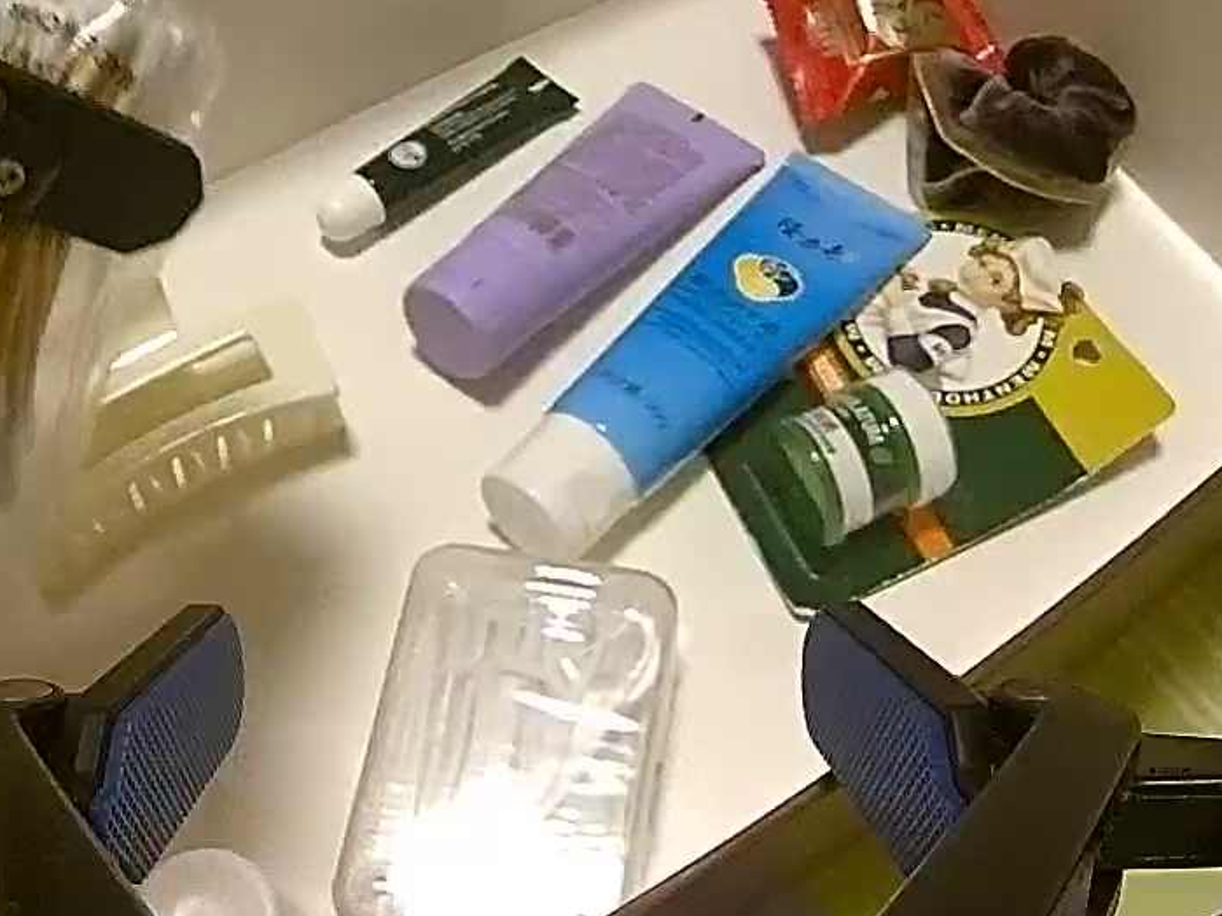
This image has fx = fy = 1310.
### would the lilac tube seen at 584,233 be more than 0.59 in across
Yep

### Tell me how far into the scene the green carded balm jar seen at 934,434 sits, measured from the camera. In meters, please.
0.280 m

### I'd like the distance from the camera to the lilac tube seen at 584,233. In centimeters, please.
32.7 cm

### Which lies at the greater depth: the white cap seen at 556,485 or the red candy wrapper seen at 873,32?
The red candy wrapper

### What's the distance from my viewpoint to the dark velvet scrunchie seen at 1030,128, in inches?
12.7 in

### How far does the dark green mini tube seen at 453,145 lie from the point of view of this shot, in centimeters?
36.1 cm

